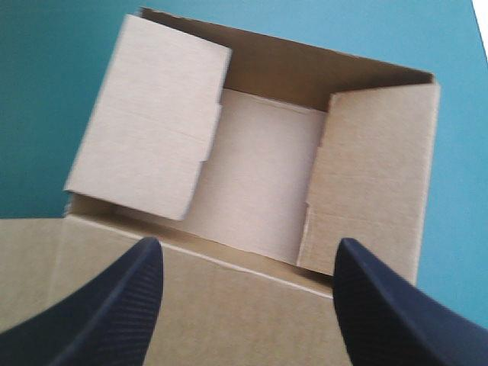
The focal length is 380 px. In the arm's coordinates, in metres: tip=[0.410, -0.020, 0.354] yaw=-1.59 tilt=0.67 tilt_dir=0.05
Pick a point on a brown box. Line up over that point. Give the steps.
Brown box: at (259, 184)
Going straight down, the gripper lands at: (254, 276)
Gap right in the image: about 0.003 m
Gap up in the image: about 0.100 m
Image right, in the arm's axes = (cos(yaw), sin(yaw)) = (cos(-1.59), sin(-1.59)) = (-0.019, -1.000)
Image up, in the arm's axes = (-sin(yaw), cos(yaw)) = (1.000, -0.019)
Move = gap right * image right + gap up * image up = 0.003 * (-0.019, -1.000) + 0.100 * (1.000, -0.019) = (0.100, -0.005) m
Target = tip + move = (0.410, -0.020) + (0.100, -0.005) = (0.510, -0.025) m
Length of the move = sqrt(0.100^2 + (-0.005)^2) = 0.100 m
Lined up before the move (within 0.02 m)? 0.100 >= 0.02, so no
